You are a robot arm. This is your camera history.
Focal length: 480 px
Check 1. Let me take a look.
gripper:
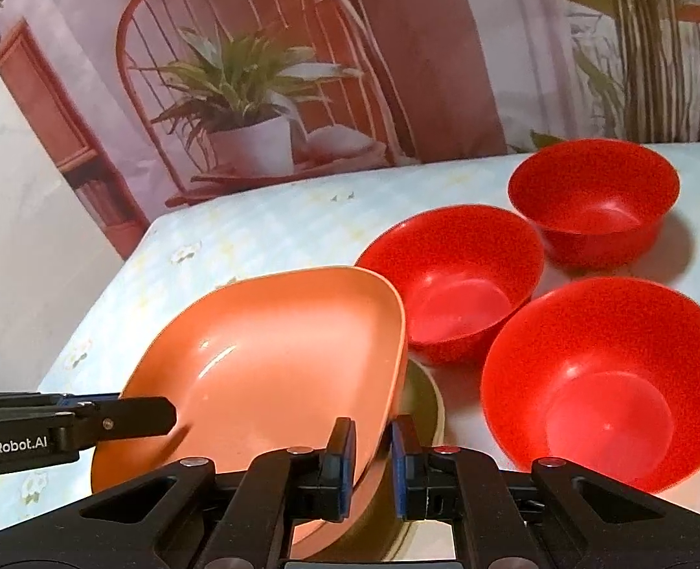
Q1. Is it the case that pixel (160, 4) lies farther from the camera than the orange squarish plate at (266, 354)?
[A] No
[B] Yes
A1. B

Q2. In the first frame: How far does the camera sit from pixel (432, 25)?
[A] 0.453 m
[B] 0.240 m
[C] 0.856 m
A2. A

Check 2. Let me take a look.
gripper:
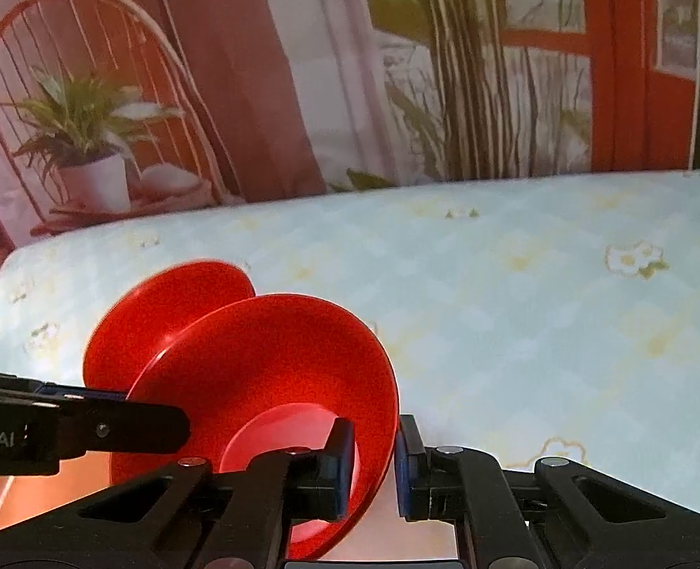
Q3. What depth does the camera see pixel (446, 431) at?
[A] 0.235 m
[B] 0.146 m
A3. A

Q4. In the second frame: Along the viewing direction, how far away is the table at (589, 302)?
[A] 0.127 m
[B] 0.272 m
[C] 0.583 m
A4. B

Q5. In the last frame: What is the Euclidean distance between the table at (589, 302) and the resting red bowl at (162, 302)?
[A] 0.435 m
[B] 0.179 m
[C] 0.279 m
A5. C

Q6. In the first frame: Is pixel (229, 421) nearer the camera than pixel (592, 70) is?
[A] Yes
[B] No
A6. A

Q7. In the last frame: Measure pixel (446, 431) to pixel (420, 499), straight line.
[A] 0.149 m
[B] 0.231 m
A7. A

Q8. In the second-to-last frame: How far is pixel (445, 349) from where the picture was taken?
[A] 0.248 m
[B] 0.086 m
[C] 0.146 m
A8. A

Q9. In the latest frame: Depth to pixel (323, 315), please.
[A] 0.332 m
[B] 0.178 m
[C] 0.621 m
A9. B

